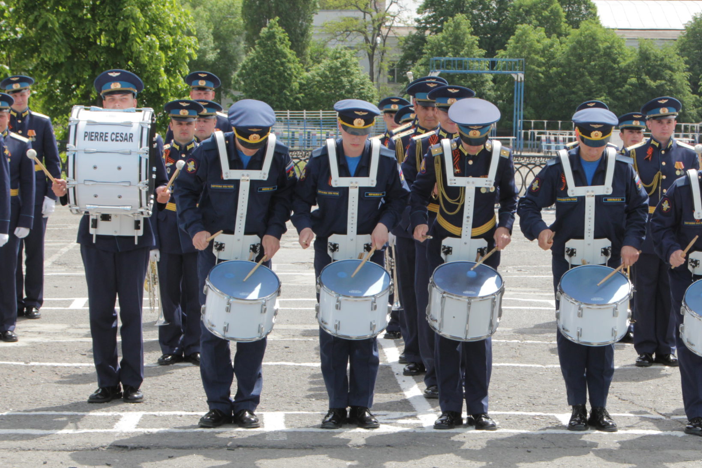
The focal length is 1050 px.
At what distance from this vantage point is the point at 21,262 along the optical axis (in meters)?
10.9

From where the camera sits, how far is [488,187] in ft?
22.6

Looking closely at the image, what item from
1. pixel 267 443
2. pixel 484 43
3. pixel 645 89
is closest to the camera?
pixel 267 443

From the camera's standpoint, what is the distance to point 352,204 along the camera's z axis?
22.5ft

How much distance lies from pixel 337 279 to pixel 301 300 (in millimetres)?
5723

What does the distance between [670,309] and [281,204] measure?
4.00 meters

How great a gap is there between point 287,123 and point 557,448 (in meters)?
34.3

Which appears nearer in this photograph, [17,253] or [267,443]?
[267,443]

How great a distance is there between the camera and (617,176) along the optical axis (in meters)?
6.94

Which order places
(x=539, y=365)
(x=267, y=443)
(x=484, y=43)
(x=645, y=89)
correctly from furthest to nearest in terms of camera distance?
(x=484, y=43)
(x=645, y=89)
(x=539, y=365)
(x=267, y=443)

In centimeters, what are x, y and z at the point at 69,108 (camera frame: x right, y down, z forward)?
(-744, -332, 2844)

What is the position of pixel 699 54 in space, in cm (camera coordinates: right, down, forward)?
(2042, -1054, 6035)

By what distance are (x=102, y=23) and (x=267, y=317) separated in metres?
21.8

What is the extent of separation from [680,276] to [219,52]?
64.3m

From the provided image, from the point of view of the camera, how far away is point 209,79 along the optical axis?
33.6ft

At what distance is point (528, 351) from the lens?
31.5 feet

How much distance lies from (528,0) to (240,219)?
56904 mm

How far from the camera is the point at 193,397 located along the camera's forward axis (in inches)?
307

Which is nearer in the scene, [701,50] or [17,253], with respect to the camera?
[17,253]

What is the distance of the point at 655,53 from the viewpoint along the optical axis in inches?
2143

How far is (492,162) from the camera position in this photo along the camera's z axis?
22.7ft

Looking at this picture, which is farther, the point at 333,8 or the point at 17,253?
the point at 333,8

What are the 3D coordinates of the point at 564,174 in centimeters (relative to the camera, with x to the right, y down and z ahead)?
(143, -40, 696)
